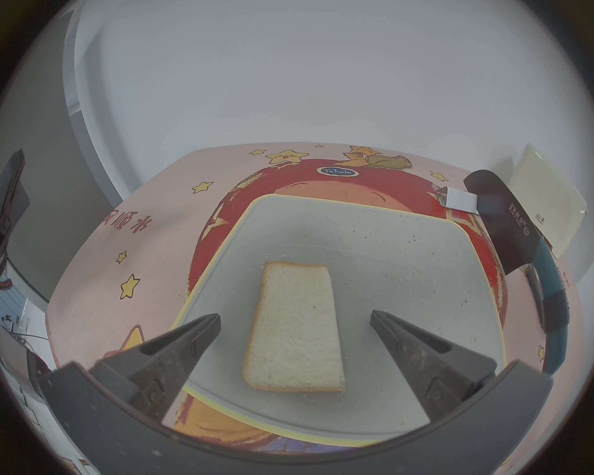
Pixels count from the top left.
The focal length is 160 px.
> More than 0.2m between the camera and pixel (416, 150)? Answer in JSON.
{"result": true}
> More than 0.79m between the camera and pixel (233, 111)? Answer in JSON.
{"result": false}
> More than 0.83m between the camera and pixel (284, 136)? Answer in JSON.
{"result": false}
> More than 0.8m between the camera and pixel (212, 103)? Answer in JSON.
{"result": false}
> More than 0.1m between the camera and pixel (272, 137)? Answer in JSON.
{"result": true}
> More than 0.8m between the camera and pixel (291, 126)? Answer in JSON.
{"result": false}
